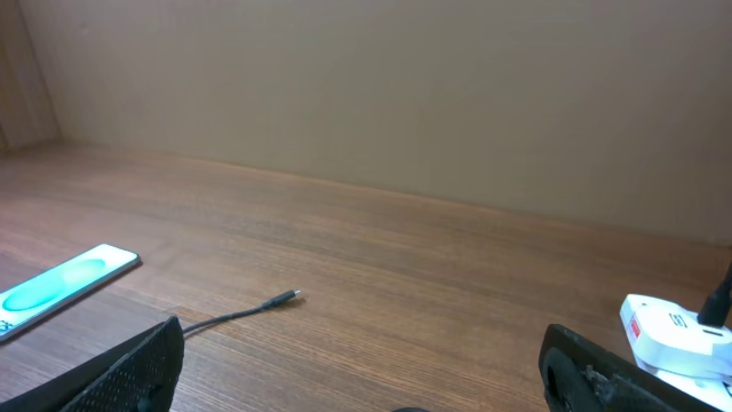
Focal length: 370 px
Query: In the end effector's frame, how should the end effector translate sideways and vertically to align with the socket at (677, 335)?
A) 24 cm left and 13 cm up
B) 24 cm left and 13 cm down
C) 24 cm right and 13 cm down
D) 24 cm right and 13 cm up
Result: C) 24 cm right and 13 cm down
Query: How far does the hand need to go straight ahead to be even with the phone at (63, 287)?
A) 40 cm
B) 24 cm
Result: B) 24 cm
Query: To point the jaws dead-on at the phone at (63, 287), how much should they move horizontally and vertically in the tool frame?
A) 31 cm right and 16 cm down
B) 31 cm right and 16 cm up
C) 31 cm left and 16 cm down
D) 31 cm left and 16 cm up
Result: C) 31 cm left and 16 cm down
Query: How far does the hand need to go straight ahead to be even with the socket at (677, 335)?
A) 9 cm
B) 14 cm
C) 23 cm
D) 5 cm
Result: B) 14 cm
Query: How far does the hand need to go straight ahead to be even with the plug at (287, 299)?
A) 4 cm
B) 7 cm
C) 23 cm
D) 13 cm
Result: C) 23 cm
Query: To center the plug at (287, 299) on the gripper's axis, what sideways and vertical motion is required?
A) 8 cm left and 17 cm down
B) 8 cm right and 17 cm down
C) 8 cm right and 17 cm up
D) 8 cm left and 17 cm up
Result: A) 8 cm left and 17 cm down
